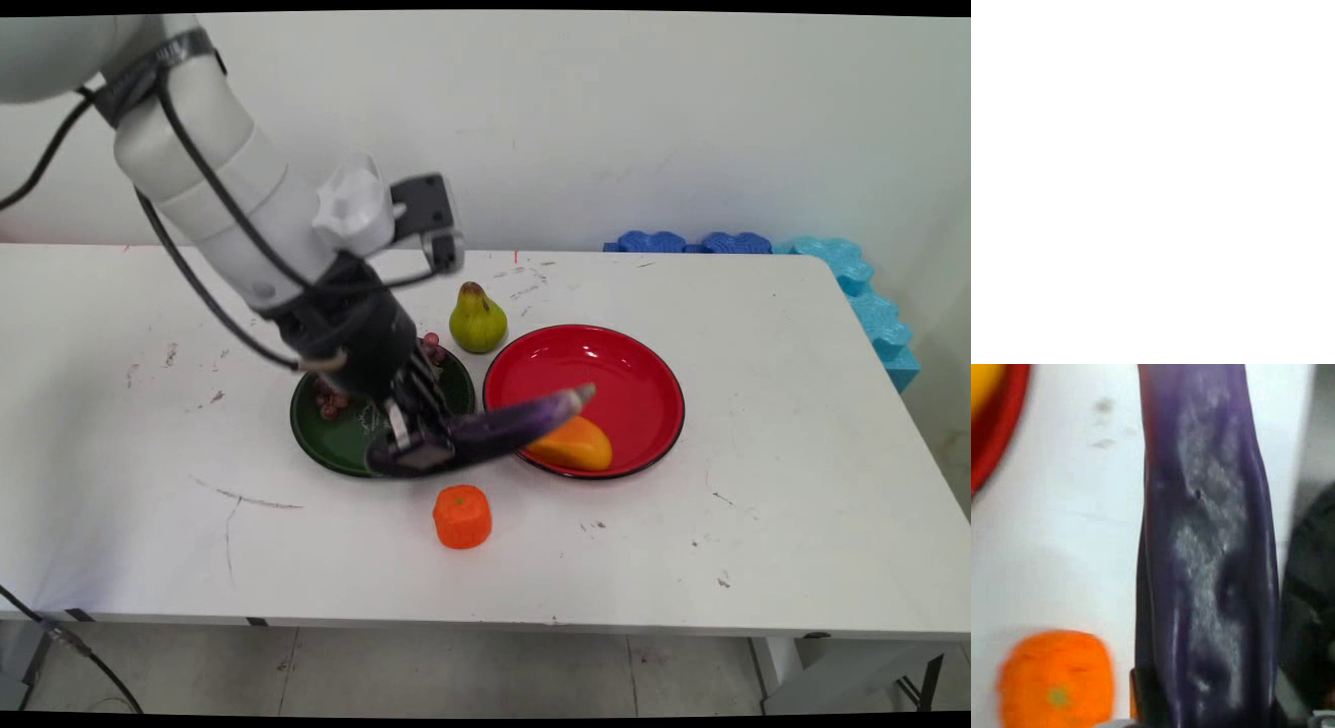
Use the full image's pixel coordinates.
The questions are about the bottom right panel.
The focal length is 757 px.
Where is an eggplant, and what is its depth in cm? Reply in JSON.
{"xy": [1206, 584], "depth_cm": 17.6}
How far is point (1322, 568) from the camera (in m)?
0.831
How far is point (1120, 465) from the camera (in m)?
0.393
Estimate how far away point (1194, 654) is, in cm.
17.5
